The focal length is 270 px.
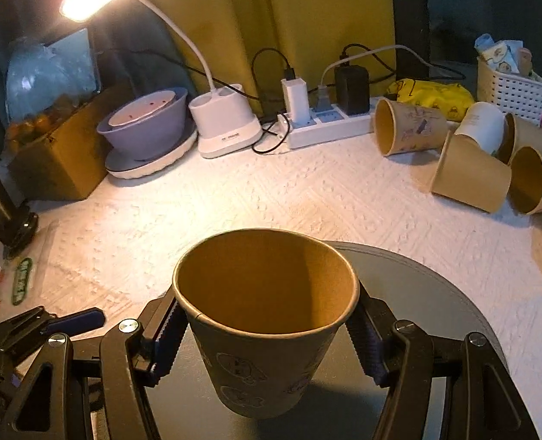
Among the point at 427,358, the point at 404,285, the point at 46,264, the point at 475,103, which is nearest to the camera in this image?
the point at 427,358

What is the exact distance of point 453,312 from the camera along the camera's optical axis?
0.154 metres

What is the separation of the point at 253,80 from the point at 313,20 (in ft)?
0.441

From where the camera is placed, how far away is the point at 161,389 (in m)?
0.158

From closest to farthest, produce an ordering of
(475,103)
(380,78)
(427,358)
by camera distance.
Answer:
(427,358), (475,103), (380,78)

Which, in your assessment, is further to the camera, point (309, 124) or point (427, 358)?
point (309, 124)

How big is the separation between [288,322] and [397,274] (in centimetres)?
11.2

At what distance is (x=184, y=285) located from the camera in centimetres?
9.6

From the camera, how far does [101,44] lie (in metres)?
0.364

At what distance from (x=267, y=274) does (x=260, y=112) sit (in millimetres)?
355

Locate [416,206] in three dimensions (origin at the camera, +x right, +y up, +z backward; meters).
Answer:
(0.148, 0.012, -0.242)

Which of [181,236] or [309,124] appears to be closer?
[181,236]

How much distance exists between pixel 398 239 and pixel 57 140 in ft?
1.545

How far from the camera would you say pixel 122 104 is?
16.98 inches

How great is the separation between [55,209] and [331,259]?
1.635 ft

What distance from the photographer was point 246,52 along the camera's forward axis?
0.340 m

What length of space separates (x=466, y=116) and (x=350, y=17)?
0.682 feet

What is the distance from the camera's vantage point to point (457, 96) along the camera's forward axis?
0.912ft

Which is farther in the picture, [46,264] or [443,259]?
[46,264]

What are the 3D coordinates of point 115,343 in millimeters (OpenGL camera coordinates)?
(-46, -38, -64)

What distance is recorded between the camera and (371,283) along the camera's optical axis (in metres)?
0.194

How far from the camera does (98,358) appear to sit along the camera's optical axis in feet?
0.207

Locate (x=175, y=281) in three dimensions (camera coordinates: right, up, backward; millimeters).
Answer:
(-34, -22, -88)
